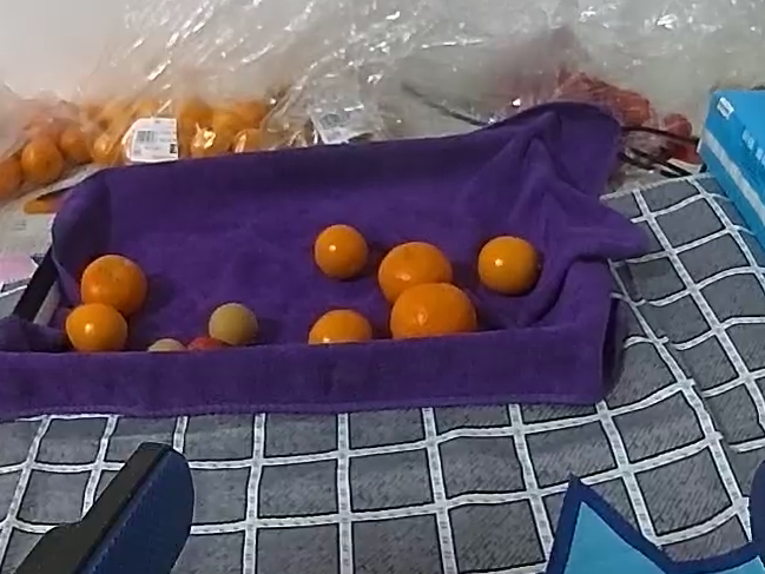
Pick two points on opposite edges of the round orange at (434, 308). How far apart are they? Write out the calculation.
Actual size ≈ 4.1 cm
Endpoints: (391, 313), (473, 305)
Size in pixels = √((473 - 391)² + (313 - 305)²) = 82 px
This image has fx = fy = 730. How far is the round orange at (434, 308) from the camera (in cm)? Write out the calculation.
Depth = focal length · actual size / size in pixels = 730 · 4.1 / 82 = 36.5 cm
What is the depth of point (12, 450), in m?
0.320
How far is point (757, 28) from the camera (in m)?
0.542
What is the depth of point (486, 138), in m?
0.498
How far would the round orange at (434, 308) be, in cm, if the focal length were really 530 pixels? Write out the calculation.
Depth = focal length · actual size / size in pixels = 530 · 4.1 / 82 = 26.5 cm
